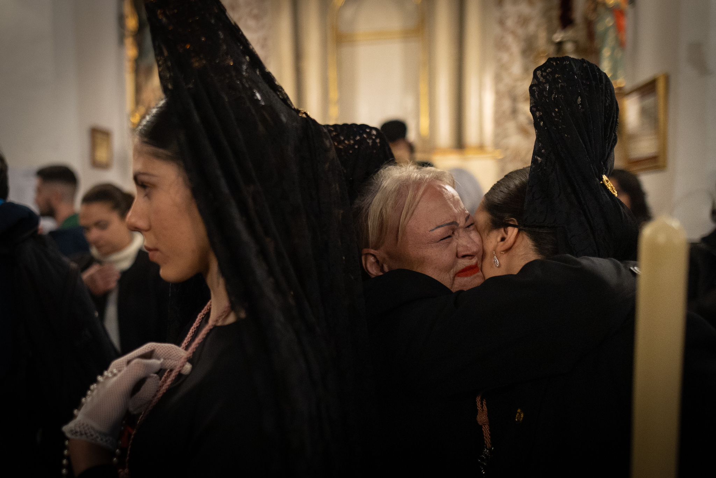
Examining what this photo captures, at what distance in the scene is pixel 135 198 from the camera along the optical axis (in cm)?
120

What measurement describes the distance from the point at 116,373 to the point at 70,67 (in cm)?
547

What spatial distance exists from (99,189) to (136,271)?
0.68 metres

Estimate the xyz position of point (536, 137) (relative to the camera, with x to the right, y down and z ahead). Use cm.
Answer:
(41, -24, 136)

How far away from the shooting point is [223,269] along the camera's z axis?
1074mm

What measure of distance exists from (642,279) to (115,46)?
7712 mm

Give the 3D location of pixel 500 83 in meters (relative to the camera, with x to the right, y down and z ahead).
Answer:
(1.81, -1.97, 7.45)

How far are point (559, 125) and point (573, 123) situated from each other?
1.6 inches

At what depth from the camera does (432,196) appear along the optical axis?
1638mm

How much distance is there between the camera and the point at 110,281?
11.2 feet

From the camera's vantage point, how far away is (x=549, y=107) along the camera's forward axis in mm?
1423

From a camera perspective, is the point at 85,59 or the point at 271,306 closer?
the point at 271,306

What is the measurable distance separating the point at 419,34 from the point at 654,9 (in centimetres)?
444

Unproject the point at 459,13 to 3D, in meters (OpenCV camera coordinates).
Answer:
(1.35, -3.00, 7.83)

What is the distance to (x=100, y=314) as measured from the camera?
349 cm

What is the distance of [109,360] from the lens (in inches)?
109

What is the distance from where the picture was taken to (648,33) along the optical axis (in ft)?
13.8

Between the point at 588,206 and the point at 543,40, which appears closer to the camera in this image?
the point at 588,206

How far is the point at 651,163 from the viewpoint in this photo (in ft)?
12.9

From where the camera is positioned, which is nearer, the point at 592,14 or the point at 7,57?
the point at 7,57

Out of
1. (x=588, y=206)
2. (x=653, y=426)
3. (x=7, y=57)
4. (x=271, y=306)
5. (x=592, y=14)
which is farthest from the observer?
(x=592, y=14)

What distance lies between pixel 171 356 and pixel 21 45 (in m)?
4.75

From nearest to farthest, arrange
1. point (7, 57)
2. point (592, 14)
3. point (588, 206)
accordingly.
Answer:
1. point (588, 206)
2. point (7, 57)
3. point (592, 14)
